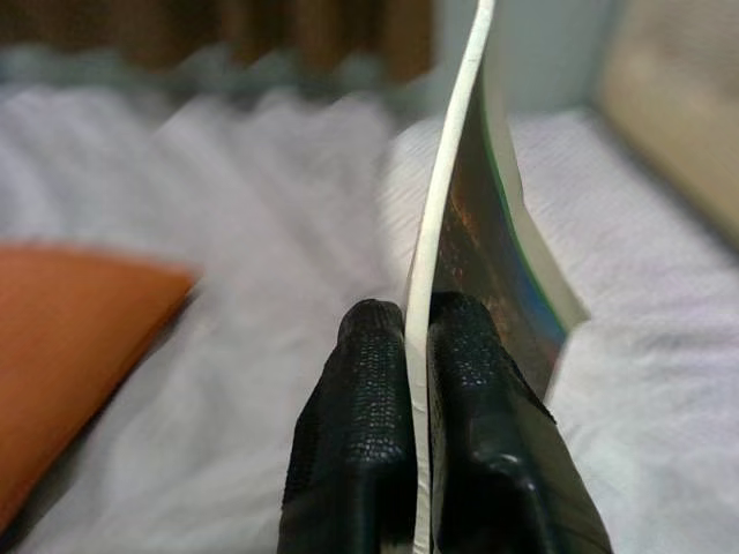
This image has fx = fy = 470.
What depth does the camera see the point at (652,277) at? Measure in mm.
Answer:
576mm
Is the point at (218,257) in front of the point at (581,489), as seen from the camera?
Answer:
no
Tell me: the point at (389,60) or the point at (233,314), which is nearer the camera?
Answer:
the point at (233,314)
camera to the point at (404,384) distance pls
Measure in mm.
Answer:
67mm
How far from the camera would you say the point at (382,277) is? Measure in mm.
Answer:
546mm
